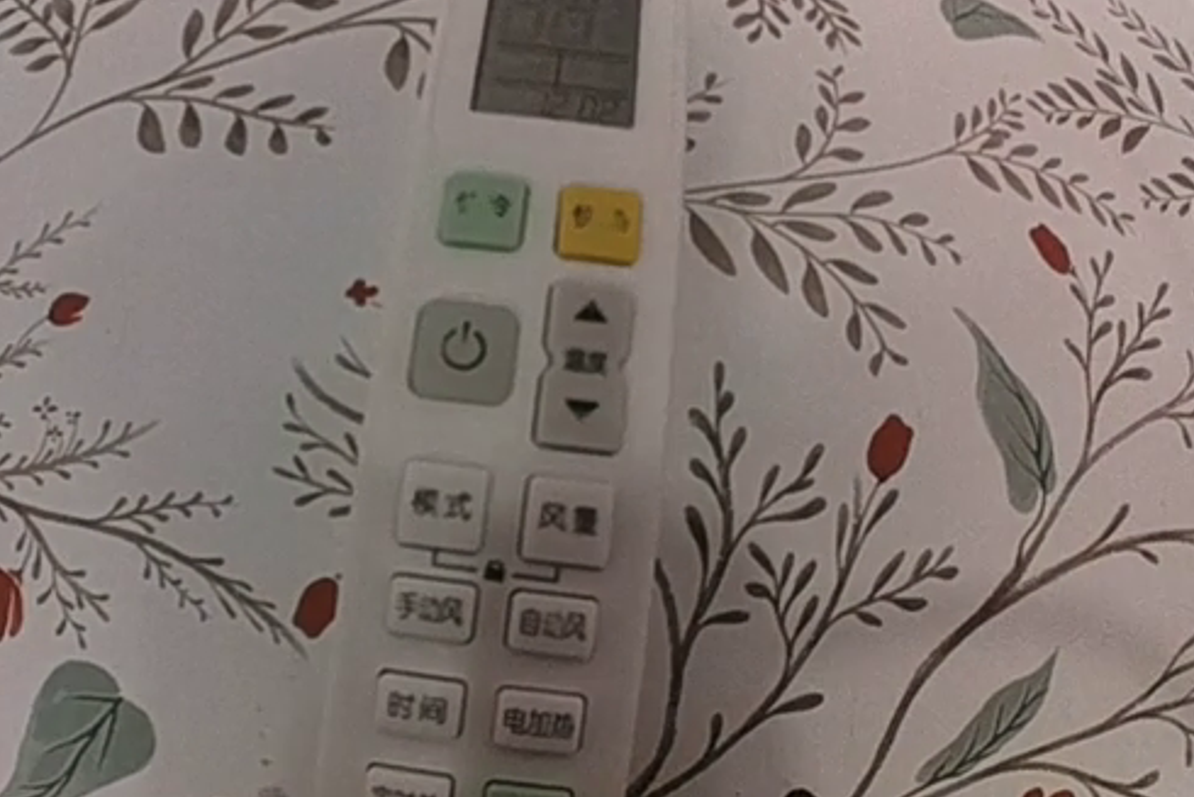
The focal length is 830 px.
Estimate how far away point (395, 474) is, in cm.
9.9
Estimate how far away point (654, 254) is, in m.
0.103
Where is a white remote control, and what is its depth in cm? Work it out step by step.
Position in the image: (505, 520)
Opposite edges: (368, 403), (662, 444)
Apparent size = √((662 − 368)² + (444 − 403)²) = 297 px
Actual size ≈ 3.6 cm
Depth = focal length × actual size ÷ apparent size = 830 × 3.6 ÷ 297 = 10.1 cm
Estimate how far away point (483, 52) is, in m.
0.108
